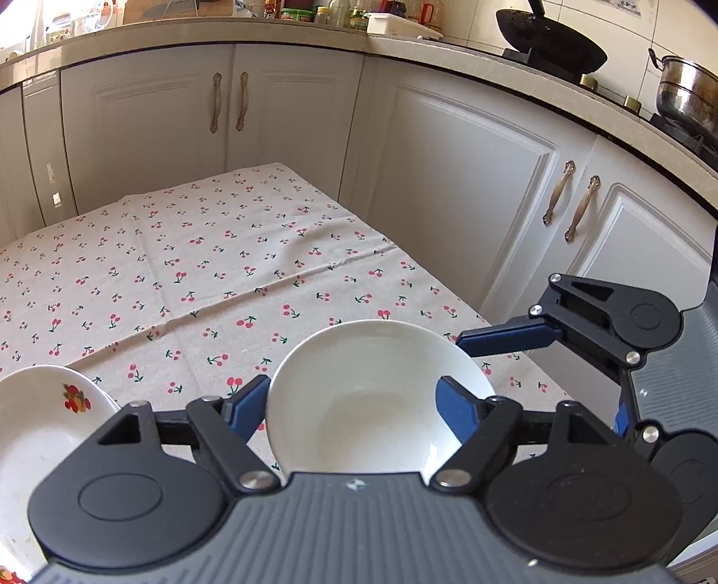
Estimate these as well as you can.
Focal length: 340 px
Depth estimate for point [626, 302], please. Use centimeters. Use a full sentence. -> In camera coordinates, point [626, 302] has a depth of 12.9 centimeters.
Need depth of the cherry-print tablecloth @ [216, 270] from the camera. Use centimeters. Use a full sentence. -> In camera coordinates, the cherry-print tablecloth @ [216, 270] has a depth of 32.7 centimeters.
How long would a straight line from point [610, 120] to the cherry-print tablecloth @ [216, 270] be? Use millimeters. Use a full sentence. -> The distance of point [610, 120] from the cherry-print tablecloth @ [216, 270] is about 612 millimeters.
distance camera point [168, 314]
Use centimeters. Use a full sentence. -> Relative to the camera, point [168, 314] sits at a depth of 26.9 centimeters.
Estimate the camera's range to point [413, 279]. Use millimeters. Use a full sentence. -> The distance between the lens and point [413, 279] is 364 millimeters.
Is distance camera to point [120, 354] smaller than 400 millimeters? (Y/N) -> Y
